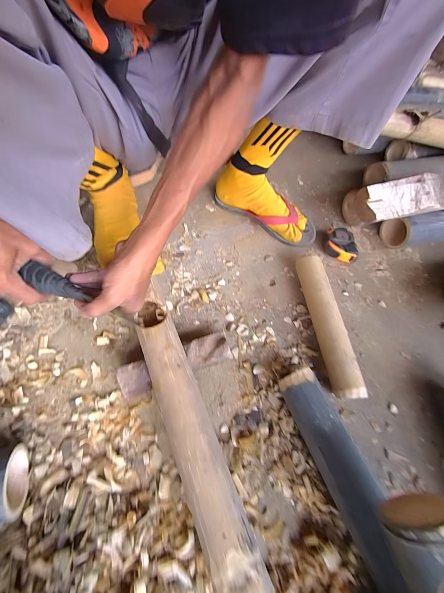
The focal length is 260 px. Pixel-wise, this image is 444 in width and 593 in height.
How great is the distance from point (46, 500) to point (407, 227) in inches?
28.29

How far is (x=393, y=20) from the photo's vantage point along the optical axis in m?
0.278

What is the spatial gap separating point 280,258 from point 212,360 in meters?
0.263

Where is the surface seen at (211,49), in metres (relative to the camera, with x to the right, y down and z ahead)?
(-0.014, -0.319, 0.332)

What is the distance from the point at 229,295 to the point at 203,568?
362mm

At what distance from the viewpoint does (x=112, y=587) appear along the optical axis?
0.908 feet

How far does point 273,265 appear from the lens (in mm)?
518

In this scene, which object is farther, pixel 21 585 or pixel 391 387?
pixel 391 387

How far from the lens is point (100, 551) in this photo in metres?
0.289

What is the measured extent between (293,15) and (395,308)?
1.495 ft

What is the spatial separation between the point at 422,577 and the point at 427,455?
19.2 cm

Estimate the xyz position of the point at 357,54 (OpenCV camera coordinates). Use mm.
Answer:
(164, -293, 310)

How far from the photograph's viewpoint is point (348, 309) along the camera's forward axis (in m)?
0.474

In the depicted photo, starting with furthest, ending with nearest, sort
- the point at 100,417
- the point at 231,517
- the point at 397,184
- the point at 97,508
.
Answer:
the point at 397,184 > the point at 100,417 > the point at 97,508 > the point at 231,517

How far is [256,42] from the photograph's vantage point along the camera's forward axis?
0.231m

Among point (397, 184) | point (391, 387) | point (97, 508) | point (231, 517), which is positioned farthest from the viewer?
point (397, 184)

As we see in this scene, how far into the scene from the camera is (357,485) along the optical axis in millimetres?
299

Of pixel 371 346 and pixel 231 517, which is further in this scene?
pixel 371 346

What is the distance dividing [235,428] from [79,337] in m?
0.284

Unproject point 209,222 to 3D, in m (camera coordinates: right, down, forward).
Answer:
(-0.027, -0.159, 0.550)

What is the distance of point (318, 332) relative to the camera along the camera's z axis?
1.386 feet

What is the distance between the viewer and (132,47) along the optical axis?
25.3 cm

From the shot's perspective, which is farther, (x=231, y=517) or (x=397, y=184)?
(x=397, y=184)
